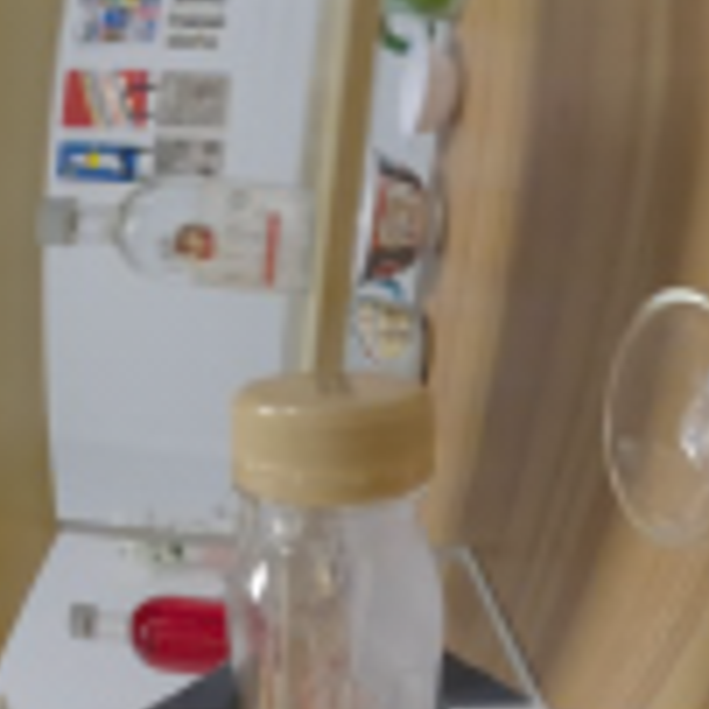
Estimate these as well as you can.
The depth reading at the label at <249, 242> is 0.19 meters.
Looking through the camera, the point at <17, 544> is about 0.33 meters away.
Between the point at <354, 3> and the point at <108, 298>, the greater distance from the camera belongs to the point at <108, 298>.
